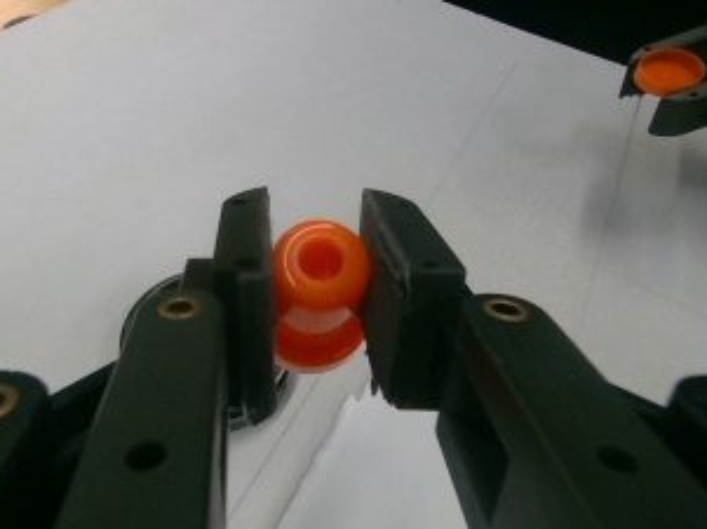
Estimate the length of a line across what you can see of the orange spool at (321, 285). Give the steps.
True size ≈ 3.0 cm
Edge pixels: (321, 222), (321, 370)
Apparent size = 370 − 222 = 148 px
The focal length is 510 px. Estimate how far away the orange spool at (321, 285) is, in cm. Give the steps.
Distance = focal length × true size / apparent size = 510 × 3.0 / 148 = 10.3 cm
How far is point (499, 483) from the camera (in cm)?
6.8
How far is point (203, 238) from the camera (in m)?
0.24
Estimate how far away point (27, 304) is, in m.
0.21
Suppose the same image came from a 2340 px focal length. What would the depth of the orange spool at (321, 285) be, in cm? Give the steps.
Distance = focal length × true size / apparent size = 2340 × 3.0 / 148 = 47.4 cm
